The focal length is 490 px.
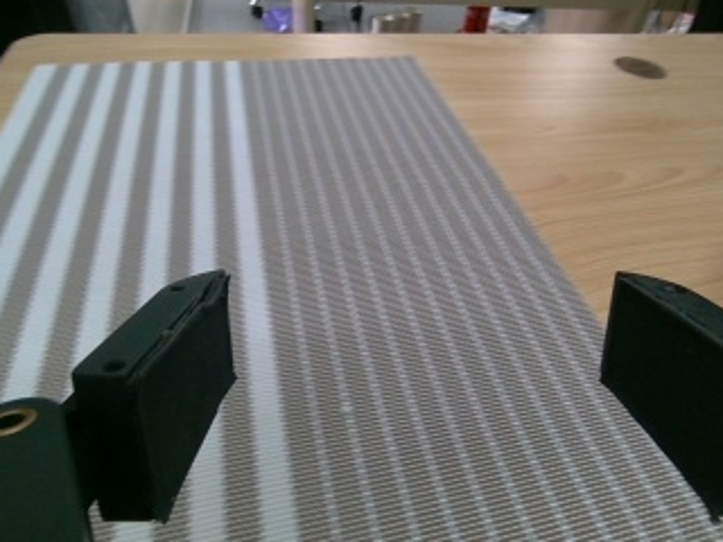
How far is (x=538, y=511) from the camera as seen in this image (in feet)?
0.554

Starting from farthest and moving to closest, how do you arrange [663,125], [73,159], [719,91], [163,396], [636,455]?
[719,91] → [663,125] → [73,159] → [636,455] → [163,396]

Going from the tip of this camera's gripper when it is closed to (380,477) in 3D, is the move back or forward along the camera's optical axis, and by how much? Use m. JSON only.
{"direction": "forward", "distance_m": 0.061}

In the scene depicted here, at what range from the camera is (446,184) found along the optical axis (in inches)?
11.87

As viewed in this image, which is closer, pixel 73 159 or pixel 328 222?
pixel 328 222

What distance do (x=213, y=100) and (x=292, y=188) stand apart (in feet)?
0.390

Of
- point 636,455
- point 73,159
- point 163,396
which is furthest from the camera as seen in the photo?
point 73,159

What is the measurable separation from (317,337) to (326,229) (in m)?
0.072

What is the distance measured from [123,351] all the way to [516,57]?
47.3 cm

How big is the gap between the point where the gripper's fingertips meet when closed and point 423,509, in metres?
0.092

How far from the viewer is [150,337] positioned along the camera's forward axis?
0.242ft

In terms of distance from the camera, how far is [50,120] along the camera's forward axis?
32.1 cm

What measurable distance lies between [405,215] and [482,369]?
104 millimetres

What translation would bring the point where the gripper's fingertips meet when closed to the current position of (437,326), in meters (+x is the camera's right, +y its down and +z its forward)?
(0.022, 0.018, 0.110)

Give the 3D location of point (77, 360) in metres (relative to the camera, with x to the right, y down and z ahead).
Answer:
(-0.113, 0.036, 0.198)

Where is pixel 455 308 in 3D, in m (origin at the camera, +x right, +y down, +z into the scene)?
(0.044, 0.018, 0.232)

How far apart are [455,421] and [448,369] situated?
0.079 feet

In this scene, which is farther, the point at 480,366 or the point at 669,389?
the point at 480,366

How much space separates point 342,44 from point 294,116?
0.459 feet

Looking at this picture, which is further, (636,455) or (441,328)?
(441,328)

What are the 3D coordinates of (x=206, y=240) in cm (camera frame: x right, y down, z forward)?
(-7.9, -1.6, 25.3)

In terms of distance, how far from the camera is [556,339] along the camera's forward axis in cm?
22.2

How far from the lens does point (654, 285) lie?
0.090 meters

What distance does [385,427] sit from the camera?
0.613 ft

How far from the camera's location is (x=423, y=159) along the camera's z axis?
32.0 centimetres

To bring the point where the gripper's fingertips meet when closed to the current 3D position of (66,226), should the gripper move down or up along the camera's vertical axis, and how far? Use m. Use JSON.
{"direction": "up", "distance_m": 0.030}

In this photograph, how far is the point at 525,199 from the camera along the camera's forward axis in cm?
29.6
